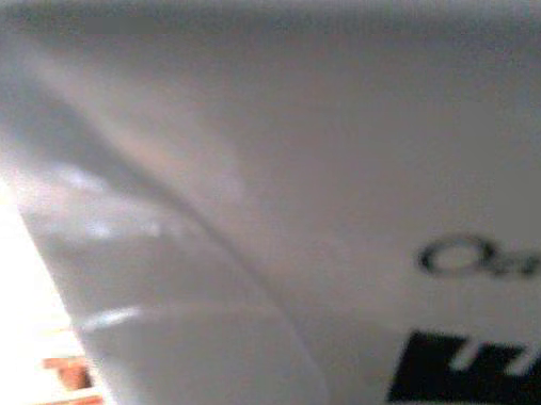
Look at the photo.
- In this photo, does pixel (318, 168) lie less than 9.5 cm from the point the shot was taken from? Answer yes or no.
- yes
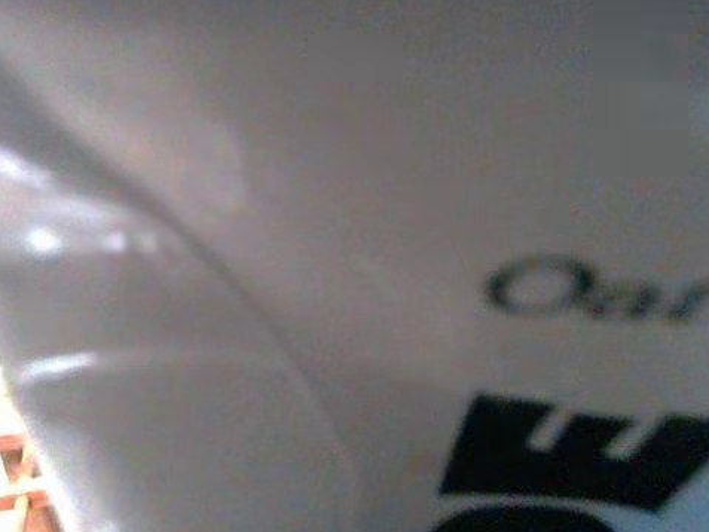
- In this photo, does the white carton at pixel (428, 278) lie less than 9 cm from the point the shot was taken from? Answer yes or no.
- yes
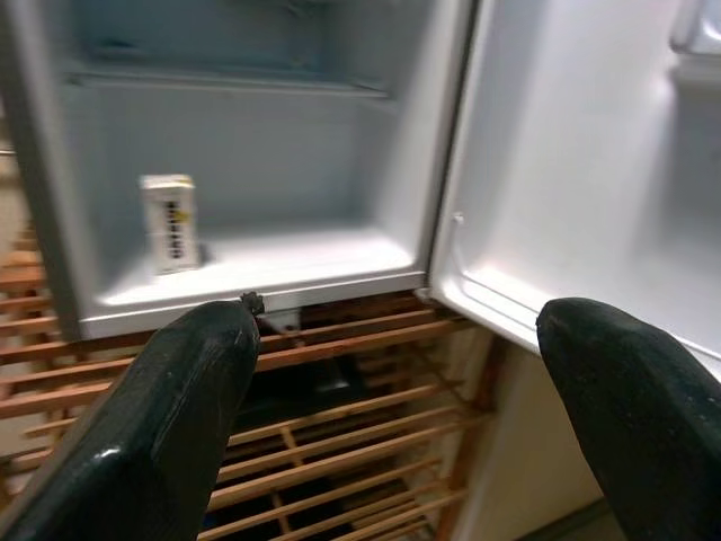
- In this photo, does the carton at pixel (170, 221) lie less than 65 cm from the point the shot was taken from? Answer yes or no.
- yes
